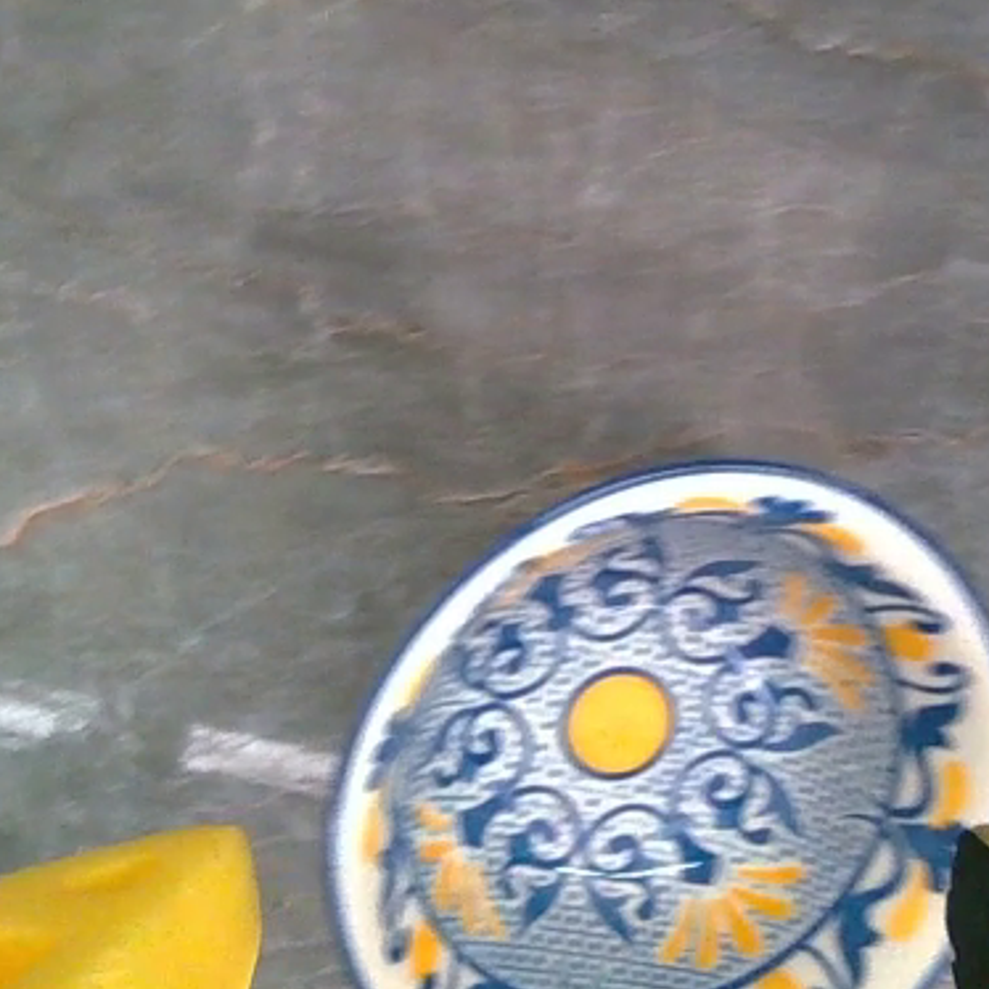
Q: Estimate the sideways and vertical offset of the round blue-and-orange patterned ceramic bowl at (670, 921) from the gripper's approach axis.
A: right 1.7 cm; down 10.0 cm
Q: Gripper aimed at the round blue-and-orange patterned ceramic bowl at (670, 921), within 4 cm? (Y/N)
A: N
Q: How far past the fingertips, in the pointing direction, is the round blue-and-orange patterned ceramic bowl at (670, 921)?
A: 8.6 cm
